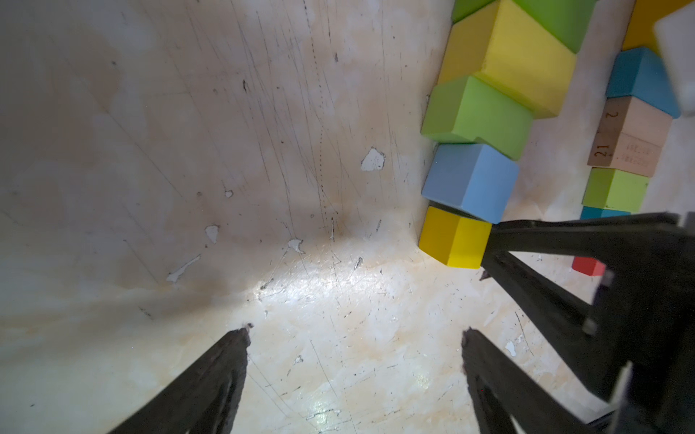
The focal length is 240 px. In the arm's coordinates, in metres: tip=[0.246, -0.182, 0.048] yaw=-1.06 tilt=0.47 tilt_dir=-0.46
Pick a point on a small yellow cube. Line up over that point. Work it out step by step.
Small yellow cube: pixel (455, 241)
Where the gripper would land: (322, 296)
Gap right in the image ≈ 0.064 m
Gap up in the image ≈ 0.027 m
Image right, in the arm's axes = (cos(yaw), sin(yaw)) = (cos(-1.06), sin(-1.06)) = (0.489, -0.872)
Image up, in the arm's axes = (-sin(yaw), cos(yaw)) = (0.872, 0.489)
Move = gap right × image right + gap up × image up = 0.064 × (0.489, -0.872) + 0.027 × (0.872, 0.489) = (0.055, -0.043) m
New position = tip + move = (0.246, -0.182) + (0.055, -0.043) = (0.301, -0.225) m
Distance to move = √(0.055² + (-0.043)²) = 0.070 m
Lined up before moving (within 0.02 m)? 0.070 ≥ 0.02, so no
